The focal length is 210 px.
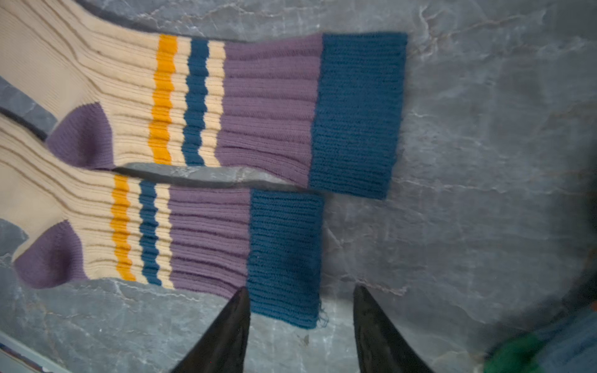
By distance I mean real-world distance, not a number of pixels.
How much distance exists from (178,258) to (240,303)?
83 mm

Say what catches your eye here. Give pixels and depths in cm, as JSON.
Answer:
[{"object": "blue cuff", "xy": [284, 258], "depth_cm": 12.0}]

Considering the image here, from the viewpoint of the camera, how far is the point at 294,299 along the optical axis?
12.0cm

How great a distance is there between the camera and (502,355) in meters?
0.101

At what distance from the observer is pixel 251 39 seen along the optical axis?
0.378ft

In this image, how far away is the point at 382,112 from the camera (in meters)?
0.103

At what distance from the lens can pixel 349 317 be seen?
0.119m

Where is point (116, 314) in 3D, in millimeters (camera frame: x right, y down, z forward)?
(-137, 92, 156)

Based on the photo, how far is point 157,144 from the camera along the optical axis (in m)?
0.124

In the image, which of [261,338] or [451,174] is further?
[261,338]

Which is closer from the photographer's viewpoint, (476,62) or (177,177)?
(476,62)

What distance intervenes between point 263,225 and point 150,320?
114mm

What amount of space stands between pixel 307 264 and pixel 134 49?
6.09 inches

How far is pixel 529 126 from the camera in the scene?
0.095m

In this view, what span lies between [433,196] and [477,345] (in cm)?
7.5

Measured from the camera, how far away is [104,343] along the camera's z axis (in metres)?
0.161

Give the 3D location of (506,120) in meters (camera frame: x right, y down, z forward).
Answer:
(0.095, -0.026, 0.096)

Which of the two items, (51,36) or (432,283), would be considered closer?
(432,283)
